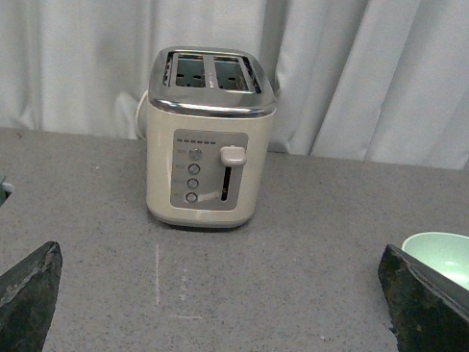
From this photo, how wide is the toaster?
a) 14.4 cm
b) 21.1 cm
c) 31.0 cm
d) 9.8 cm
a
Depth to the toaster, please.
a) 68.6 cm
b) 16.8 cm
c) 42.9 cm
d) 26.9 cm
c
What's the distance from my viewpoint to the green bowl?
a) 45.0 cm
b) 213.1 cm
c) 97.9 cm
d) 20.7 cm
a
